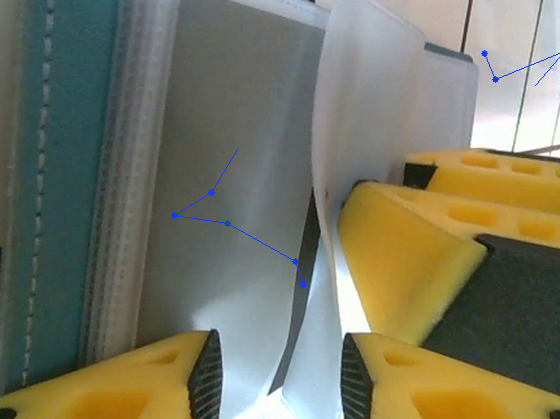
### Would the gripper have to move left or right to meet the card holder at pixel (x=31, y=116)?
left

